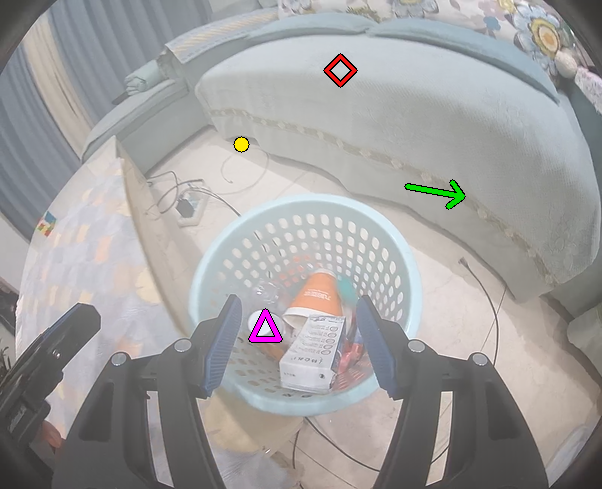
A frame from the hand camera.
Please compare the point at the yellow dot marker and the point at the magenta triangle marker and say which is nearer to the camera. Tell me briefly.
Looks like the point at the magenta triangle marker.

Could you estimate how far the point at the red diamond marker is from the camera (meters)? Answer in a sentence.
It's about 0.416 metres away.

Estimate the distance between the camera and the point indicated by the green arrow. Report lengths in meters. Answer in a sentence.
It's about 0.428 metres away.

